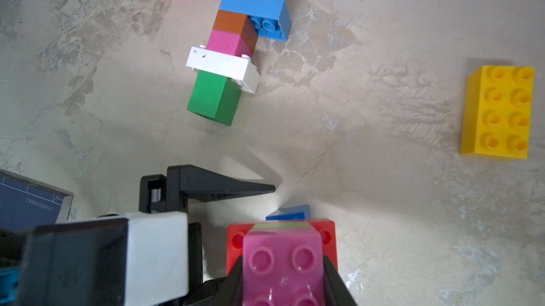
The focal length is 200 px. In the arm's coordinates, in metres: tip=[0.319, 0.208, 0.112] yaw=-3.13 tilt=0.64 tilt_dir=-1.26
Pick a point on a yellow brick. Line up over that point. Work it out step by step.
Yellow brick: pixel (498, 111)
Spot straight below the gripper: (285, 270)
Gap right in the picture ≈ 0.145 m
Gap up in the picture ≈ 0.089 m
Picture right, in the arm's axes = (cos(yaw), sin(yaw)) = (cos(-3.13), sin(-3.13)) = (-1.000, -0.012)
Picture up, in the arm's axes = (-sin(yaw), cos(yaw)) = (0.012, -1.000)
Move = gap right × picture right + gap up × picture up = 0.145 × (-1.000, -0.012) + 0.089 × (0.012, -1.000) = (-0.144, -0.091) m
Goal = tip + move = (0.319, 0.208) + (-0.144, -0.091) = (0.175, 0.117) m
Length of the move = √((-0.144)² + (-0.091)²) = 0.170 m
Lined up before moving (within 0.02 m)? 0.170 ≥ 0.02, so no
